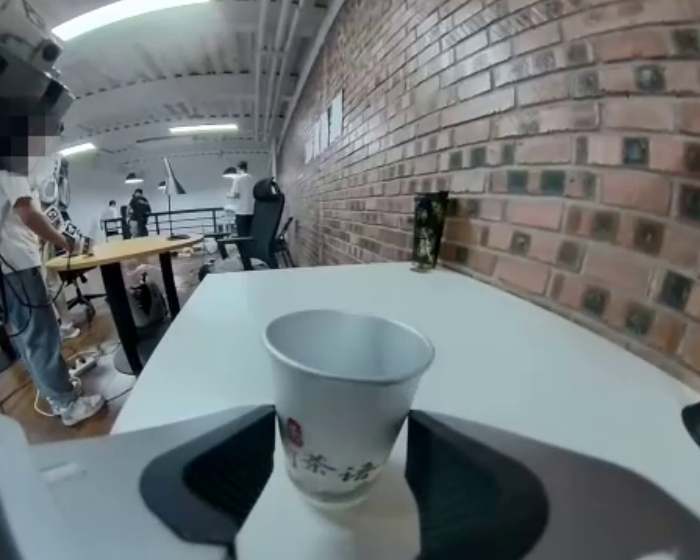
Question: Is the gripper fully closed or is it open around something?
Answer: It is partly open, with its jaws on either side of a paper cup.

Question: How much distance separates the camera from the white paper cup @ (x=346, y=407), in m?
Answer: 0.071 metres

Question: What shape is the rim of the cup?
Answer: The rim of the cup is round.

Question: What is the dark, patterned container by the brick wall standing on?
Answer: The white table.

